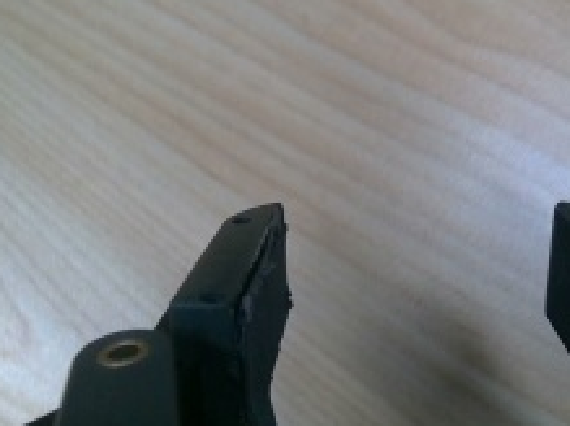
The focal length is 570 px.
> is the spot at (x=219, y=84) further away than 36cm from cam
No
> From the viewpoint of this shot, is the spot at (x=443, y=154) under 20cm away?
Yes
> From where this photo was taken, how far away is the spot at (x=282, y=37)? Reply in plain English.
Looking through the camera, the spot at (x=282, y=37) is about 14.9cm away.
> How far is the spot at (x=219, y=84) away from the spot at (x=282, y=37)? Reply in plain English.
The vector from the spot at (x=219, y=84) to the spot at (x=282, y=37) has a length of 2.1cm.
